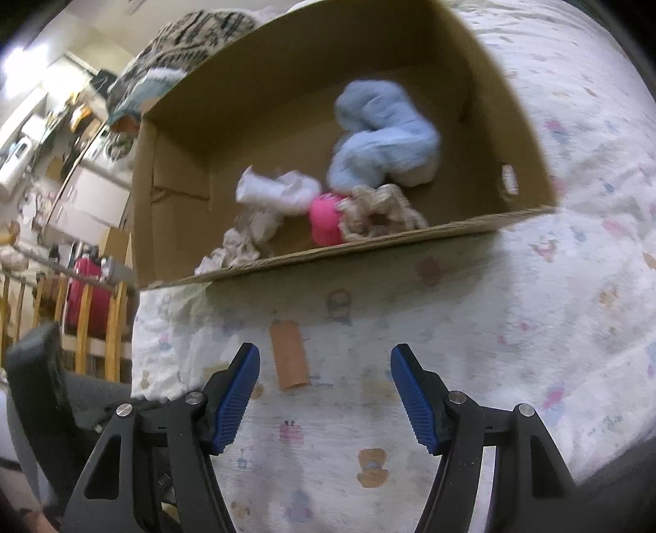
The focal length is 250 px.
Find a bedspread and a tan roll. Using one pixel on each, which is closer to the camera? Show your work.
Bedspread: pixel (540, 311), depth ≈ 11.3 cm
Tan roll: pixel (285, 333), depth ≈ 19.1 cm
Depths: 11.3 < 19.1
Closer to the camera: bedspread
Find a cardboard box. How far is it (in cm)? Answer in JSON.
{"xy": [258, 104], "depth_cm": 21.1}
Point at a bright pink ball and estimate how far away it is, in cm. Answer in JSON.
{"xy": [324, 215], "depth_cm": 16.5}
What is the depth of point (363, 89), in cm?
13.3
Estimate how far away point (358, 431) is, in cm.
14.8
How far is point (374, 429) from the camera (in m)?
0.144
